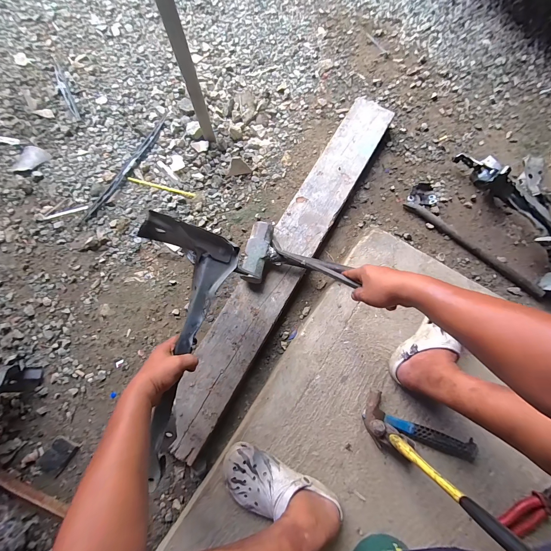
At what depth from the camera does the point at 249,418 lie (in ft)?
2.28

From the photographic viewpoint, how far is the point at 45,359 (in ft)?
2.65

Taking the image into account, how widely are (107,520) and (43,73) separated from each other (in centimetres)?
160.2

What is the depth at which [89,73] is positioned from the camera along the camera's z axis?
1.12m

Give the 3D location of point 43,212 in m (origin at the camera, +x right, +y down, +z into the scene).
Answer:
(-0.826, -0.223, 0.954)

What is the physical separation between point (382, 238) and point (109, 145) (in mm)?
1068

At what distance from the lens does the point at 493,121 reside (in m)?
1.05

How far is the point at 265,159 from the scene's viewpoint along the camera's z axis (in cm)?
99.5

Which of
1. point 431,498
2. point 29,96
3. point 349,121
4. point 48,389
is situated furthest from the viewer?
point 29,96

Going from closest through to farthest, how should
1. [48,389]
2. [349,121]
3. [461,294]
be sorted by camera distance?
[461,294], [48,389], [349,121]

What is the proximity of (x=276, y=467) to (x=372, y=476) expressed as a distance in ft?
0.81

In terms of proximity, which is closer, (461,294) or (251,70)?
(461,294)

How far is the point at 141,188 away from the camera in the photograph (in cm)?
97.4

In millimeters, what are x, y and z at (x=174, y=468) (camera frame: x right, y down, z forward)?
(-268, 512, 710)

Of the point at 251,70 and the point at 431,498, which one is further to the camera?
the point at 251,70

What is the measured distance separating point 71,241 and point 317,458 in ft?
3.32

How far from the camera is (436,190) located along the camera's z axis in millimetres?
939

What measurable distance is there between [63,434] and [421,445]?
0.95m

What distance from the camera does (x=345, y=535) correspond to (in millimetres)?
632

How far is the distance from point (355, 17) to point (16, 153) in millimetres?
1523

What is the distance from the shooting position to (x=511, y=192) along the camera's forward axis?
0.86 metres

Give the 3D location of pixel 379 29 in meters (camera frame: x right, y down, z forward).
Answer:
(0.453, -1.073, 1.173)

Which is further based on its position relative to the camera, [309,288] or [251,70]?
[251,70]
